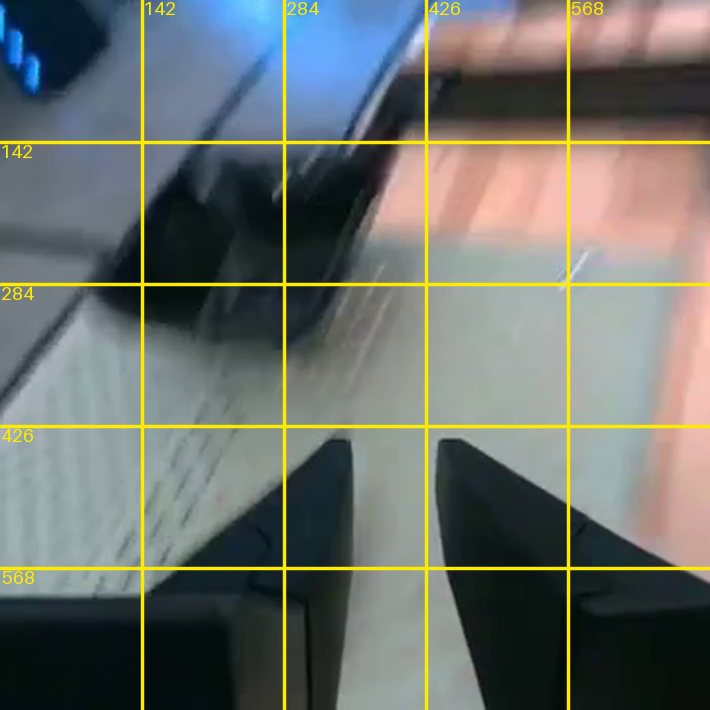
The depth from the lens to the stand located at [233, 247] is 9.0in.
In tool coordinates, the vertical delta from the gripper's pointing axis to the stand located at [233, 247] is 0.6in up.
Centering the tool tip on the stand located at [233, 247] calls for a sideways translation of 1.9in to the left.
